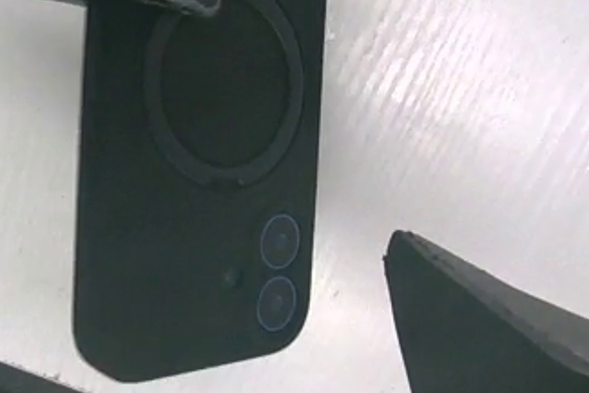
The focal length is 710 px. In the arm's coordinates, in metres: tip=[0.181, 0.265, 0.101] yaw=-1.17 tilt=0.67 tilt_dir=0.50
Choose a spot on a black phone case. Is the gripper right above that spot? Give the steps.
Black phone case: pixel (202, 109)
Going straight down, the gripper lands at: (196, 210)
Offset right in the picture ~ 0.001 m
Offset up in the picture ~ 0.025 m
Picture right, in the arm's axes = (cos(yaw), sin(yaw)) = (cos(-1.17), sin(-1.17)) = (0.390, -0.921)
Picture up, in the arm's axes = (-sin(yaw), cos(yaw)) = (0.921, 0.390)
Move = offset right * picture right + offset up * picture up = 0.001 * (0.390, -0.921) + 0.025 * (0.921, 0.390) = (0.023, 0.009) m
New position = tip + move = (0.181, 0.265) + (0.023, 0.009) = (0.204, 0.274) m
Distance to move = sqrt(0.023**2 + 0.009**2) = 0.025 m
Lined up (within 0.02 m)? 0.025 >= 0.02, so no
